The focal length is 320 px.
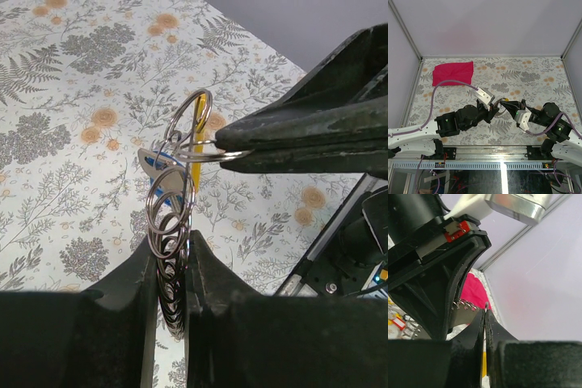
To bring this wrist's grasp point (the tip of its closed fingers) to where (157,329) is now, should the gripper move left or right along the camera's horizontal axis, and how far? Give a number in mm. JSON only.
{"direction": "left", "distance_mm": 33}

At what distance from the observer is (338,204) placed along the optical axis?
508 mm

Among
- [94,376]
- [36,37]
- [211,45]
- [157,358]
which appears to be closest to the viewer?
[94,376]

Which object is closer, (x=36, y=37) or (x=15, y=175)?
(x=15, y=175)

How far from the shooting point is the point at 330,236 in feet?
1.566

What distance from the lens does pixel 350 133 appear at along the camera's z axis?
0.080 metres

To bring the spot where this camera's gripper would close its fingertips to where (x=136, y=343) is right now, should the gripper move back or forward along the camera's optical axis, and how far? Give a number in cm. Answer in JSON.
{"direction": "back", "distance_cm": 8.9}

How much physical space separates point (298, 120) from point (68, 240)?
382 mm

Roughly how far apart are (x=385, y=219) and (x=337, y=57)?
0.311 meters

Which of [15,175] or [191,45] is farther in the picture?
[191,45]

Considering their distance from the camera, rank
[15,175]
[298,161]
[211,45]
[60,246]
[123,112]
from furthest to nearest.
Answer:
1. [211,45]
2. [123,112]
3. [15,175]
4. [60,246]
5. [298,161]

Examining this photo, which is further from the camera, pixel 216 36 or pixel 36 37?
pixel 216 36

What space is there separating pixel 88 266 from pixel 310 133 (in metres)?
0.369

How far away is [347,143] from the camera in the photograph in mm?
82

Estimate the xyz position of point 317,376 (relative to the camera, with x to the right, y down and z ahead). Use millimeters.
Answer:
(11, 17, 29)

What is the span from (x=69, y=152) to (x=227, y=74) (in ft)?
1.079

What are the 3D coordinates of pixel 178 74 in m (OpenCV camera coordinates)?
(-0.029, -0.218, 0.575)

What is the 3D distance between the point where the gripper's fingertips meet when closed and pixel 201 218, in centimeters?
30.5

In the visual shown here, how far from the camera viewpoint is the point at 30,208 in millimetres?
413

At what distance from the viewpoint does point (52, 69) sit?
0.529 m

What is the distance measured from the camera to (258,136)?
0.084 m

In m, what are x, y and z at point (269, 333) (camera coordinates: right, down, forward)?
(0.007, 0.014, 0.031)

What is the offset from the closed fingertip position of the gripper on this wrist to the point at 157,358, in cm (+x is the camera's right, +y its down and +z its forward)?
(-3.2, 17.2, 21.2)

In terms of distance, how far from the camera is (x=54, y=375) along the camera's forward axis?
1.18 inches

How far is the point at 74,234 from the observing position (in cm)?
40.8

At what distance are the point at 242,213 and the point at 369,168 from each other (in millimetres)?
388

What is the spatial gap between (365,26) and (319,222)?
0.364 metres
